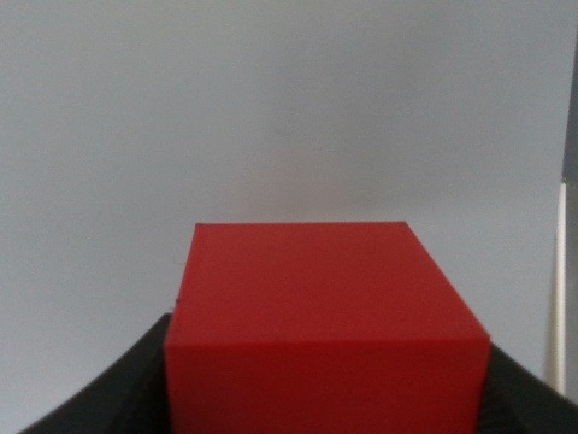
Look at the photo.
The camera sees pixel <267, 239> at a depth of 13.4 cm.
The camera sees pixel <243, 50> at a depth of 15.4 cm.
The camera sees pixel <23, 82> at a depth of 15.0 cm.
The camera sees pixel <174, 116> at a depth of 15.8 cm.
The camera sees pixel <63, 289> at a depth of 16.9 cm.
